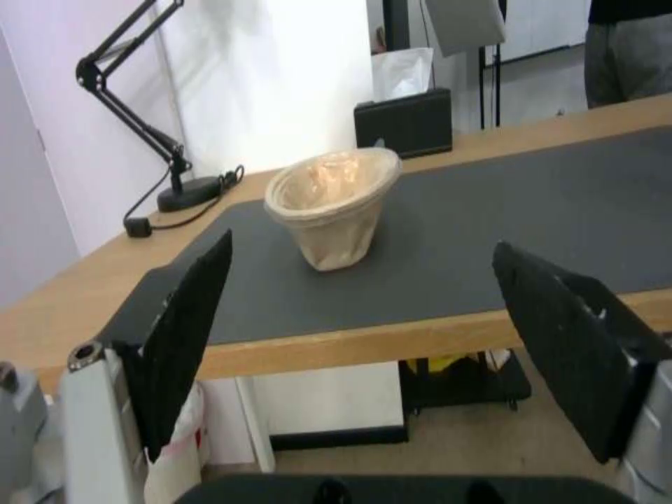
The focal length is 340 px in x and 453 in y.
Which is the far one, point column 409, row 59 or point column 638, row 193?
point column 409, row 59
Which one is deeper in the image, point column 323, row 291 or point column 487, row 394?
point column 487, row 394
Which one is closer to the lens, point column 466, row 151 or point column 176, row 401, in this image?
point column 176, row 401
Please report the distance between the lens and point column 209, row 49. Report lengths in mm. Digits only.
861
